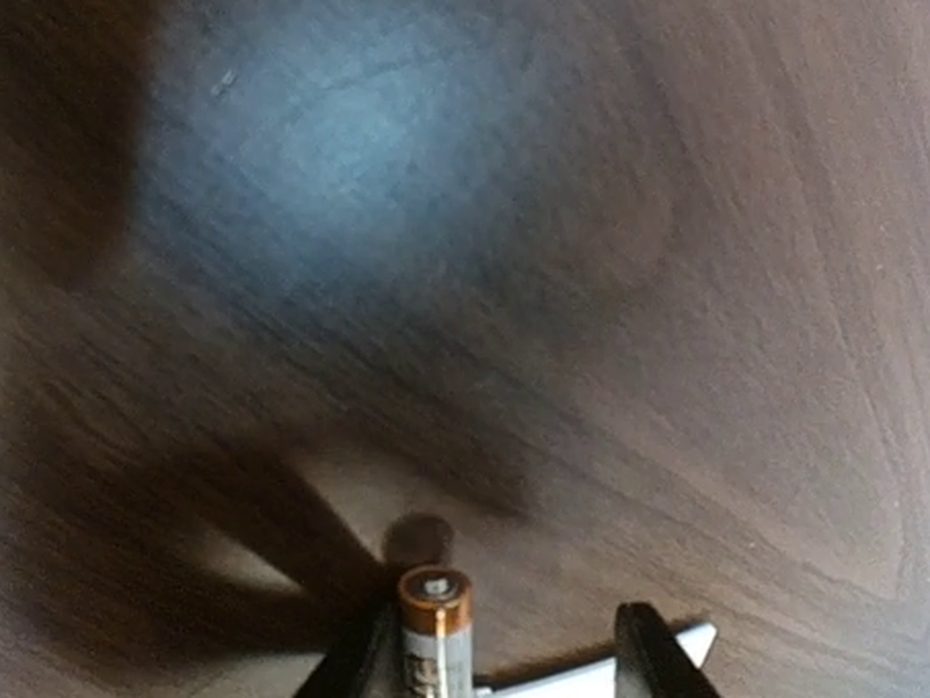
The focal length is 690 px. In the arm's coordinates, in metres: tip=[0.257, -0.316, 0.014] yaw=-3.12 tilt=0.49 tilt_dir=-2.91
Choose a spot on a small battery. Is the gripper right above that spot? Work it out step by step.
Small battery: at (434, 594)
Going straight down, the gripper lands at: (478, 593)
Gap right in the image ~ -0.010 m
Gap up in the image ~ 0.009 m
Image right, in the arm's axes = (cos(yaw), sin(yaw)) = (cos(-3.12), sin(-3.12)) = (-1.000, -0.022)
Image up, in the arm's axes = (-sin(yaw), cos(yaw)) = (0.022, -1.000)
Move = gap right * image right + gap up * image up = -0.010 * (-1.000, -0.022) + 0.009 * (0.022, -1.000) = (0.010, -0.009) m
Goal = tip + move = (0.257, -0.316) + (0.010, -0.009) = (0.267, -0.325) m
Length of the move = sqrt(0.010**2 + (-0.009)**2) = 0.013 m
Lined up (within 0.02 m)? 0.013 < 0.02, so yes
